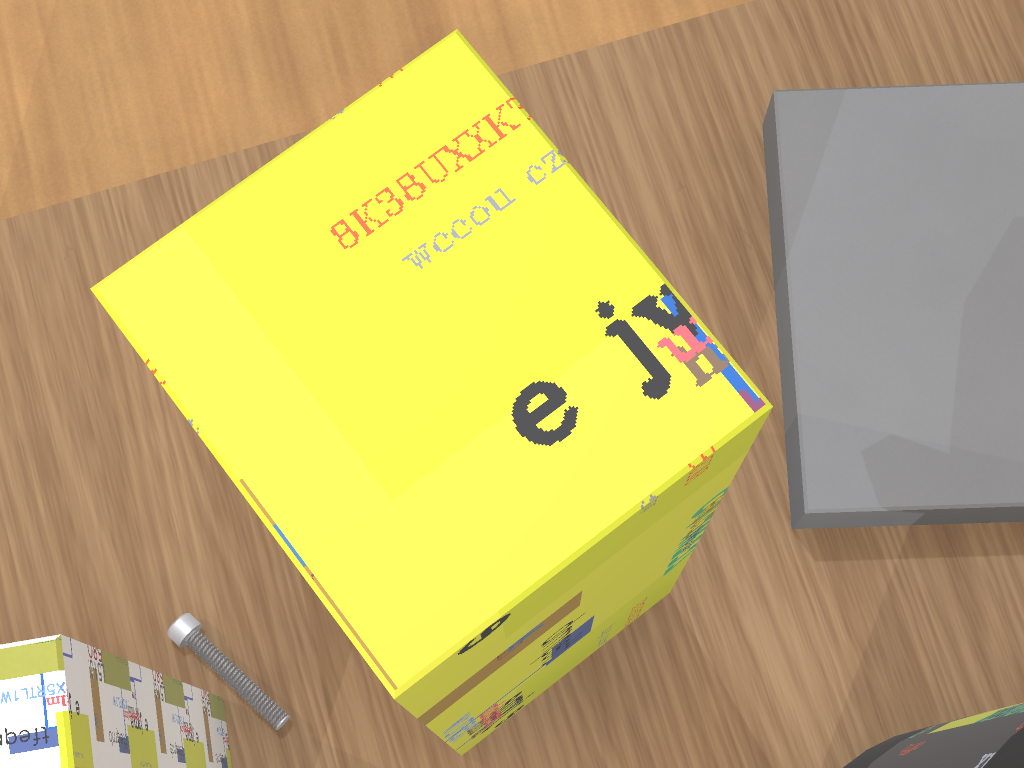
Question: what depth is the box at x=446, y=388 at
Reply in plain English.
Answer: Estimated at 238 millimeters.

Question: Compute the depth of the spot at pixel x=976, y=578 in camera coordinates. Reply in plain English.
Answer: The depth is 429 millimeters.

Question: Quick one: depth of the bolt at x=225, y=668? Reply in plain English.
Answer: Depth: 420 millimeters.

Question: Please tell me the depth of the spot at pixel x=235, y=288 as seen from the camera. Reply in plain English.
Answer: Roughly 242 millimeters.

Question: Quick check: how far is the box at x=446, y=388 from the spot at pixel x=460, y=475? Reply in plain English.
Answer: Approximately 13 millimeters.

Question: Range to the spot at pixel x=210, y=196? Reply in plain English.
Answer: Close to 458 millimeters.

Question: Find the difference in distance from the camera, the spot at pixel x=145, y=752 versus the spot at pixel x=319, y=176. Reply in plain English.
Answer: 82 millimeters behind.

